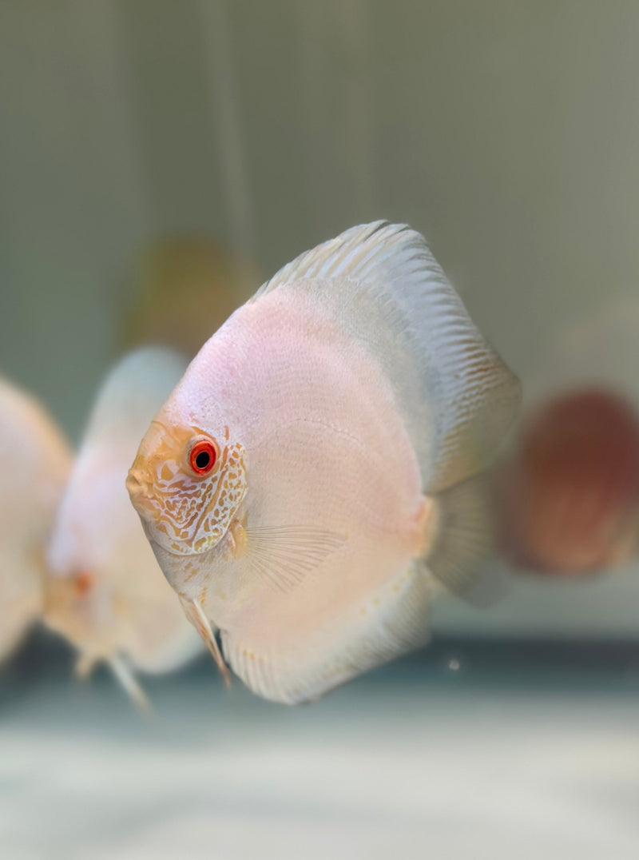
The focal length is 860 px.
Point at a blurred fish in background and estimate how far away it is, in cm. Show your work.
Pixel: (113, 539)
Opposite edges: (126, 356), (132, 697)
Apparent size = sqrt((132 - 126)^2 + (697 - 356)^2) = 341 px
Actual size: about 14.7 cm
Distance from the camera = focal length * actual size / apparent size = 860 * 14.7 / 341 = 37.1 cm
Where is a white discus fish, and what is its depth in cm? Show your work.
Pixel: (327, 463)
Opposite edges: (251, 686), (406, 228)
Apparent size = sqrt((406 - 251)^2 + (686 - 228)^2) = 484 px
Actual size: about 13.6 cm
Distance from the camera = focal length * actual size / apparent size = 860 * 13.6 / 484 = 24.2 cm
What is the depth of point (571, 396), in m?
0.536
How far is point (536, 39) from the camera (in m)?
0.505
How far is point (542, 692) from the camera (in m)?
0.514
